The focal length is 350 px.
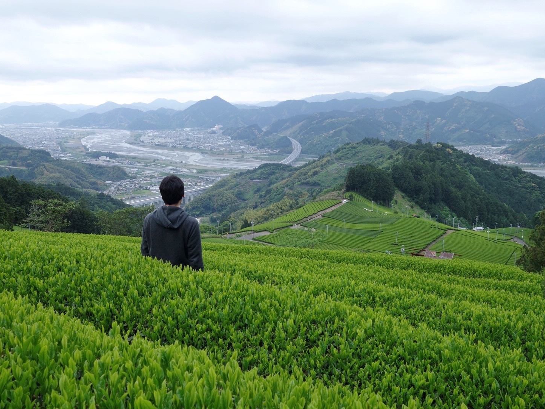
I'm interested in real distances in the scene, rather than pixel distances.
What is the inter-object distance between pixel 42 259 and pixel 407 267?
32.4ft

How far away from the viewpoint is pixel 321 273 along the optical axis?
7.46 m

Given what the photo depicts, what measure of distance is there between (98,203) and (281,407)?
7724 cm

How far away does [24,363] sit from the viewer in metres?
2.35

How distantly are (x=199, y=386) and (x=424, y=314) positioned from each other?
393 cm

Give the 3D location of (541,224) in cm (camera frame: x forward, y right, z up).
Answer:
(1869, 1418, -108)

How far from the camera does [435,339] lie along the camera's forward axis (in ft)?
12.6

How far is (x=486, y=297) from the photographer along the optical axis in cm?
657

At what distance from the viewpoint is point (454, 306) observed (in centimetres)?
528

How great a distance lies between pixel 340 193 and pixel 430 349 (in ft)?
235

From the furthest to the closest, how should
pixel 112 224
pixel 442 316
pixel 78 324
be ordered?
pixel 112 224
pixel 442 316
pixel 78 324

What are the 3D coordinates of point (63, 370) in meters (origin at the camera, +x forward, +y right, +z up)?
(2.43, -1.43, -1.13)

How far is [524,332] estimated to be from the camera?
15.1 feet

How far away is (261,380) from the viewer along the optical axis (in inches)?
102

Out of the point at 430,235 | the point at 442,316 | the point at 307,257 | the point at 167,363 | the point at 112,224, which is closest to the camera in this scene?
the point at 167,363

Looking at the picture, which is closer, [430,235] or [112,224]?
[112,224]

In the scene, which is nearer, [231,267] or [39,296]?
[39,296]

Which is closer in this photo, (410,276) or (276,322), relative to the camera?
(276,322)

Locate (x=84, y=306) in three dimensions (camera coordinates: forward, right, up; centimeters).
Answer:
(422, -224, -121)

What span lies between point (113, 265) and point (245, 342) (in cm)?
268

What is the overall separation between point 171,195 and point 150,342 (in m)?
2.10

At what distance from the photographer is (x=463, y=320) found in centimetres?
478

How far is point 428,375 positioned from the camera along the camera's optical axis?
10.4 ft
